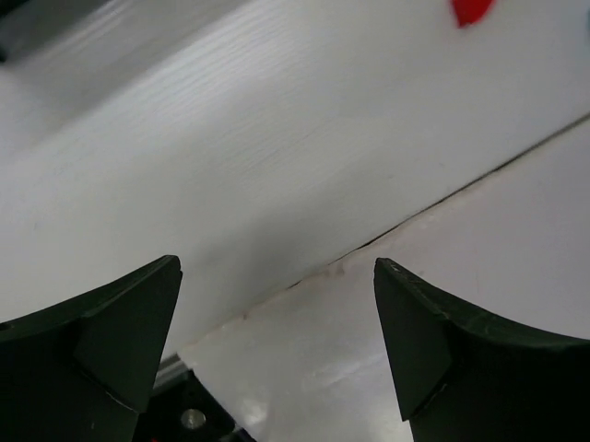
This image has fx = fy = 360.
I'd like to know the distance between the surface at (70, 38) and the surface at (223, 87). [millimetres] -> 90
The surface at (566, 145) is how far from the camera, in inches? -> 10.3
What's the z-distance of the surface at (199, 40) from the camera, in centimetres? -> 21.5
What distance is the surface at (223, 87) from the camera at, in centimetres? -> 22.5
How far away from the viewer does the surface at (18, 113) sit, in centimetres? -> 21.5
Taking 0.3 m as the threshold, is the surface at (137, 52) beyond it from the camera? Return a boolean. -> False
